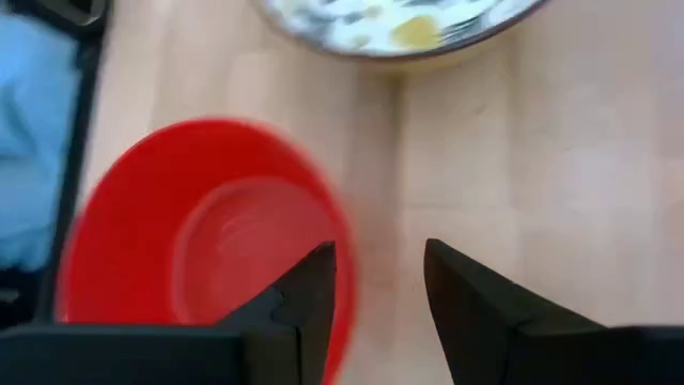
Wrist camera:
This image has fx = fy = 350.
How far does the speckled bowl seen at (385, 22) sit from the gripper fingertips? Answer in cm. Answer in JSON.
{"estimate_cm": 10.3}
